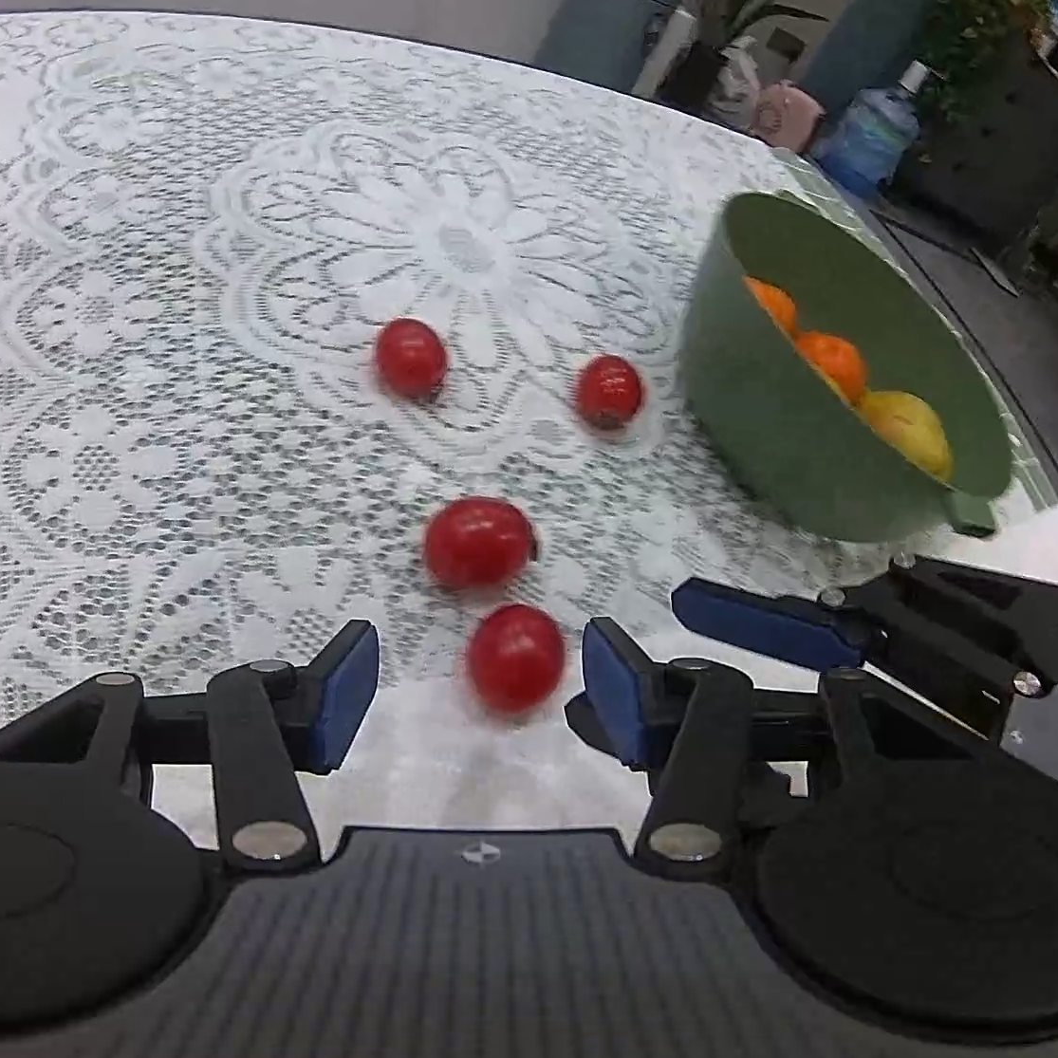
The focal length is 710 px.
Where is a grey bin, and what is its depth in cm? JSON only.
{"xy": [616, 10], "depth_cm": 137.0}
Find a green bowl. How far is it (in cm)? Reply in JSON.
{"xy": [785, 435], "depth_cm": 26.2}
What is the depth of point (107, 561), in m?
0.190
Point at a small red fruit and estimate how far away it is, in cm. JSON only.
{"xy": [410, 353], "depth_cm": 25.6}
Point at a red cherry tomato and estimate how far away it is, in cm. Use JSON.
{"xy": [515, 653], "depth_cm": 19.7}
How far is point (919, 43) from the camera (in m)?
1.984
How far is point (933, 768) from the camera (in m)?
0.063
